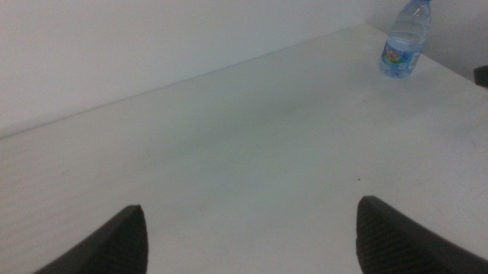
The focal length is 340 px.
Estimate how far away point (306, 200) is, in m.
0.485
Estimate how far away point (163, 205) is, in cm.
48.0
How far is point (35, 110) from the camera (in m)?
0.556
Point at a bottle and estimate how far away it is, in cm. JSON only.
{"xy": [407, 37], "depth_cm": 60.1}
